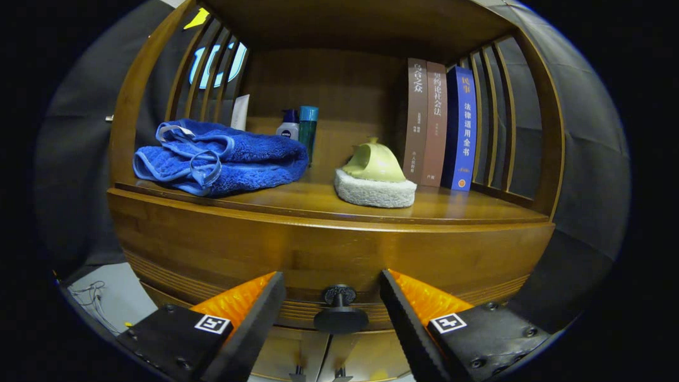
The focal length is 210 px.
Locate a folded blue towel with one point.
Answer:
(222,156)

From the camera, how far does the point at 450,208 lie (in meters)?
0.18

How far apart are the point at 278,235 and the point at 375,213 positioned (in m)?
0.07

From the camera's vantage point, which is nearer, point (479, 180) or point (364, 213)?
point (364, 213)

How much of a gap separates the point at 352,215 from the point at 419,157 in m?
0.23

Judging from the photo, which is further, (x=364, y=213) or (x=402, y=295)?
(x=364, y=213)

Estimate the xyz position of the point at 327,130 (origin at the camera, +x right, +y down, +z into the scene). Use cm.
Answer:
(-2.7, -15.6, 44.7)

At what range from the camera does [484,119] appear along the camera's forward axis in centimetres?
30.0

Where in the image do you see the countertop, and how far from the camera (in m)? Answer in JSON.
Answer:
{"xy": [462, 212], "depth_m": 0.168}

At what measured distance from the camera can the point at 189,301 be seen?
13.3 centimetres

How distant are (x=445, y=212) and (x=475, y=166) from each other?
0.25m

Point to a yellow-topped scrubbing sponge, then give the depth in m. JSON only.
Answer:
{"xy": [374, 177], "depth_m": 0.170}

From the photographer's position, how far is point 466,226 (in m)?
0.14

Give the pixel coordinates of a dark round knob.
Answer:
[340,309]

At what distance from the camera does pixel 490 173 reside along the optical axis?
0.29 m

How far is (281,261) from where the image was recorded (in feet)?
0.42

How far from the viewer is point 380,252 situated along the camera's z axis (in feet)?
0.43

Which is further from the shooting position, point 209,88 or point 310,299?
point 209,88

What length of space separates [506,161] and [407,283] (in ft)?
0.93

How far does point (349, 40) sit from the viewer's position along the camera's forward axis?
14.02 inches

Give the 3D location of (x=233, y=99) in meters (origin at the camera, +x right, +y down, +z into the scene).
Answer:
(-0.237, -0.237, 0.378)
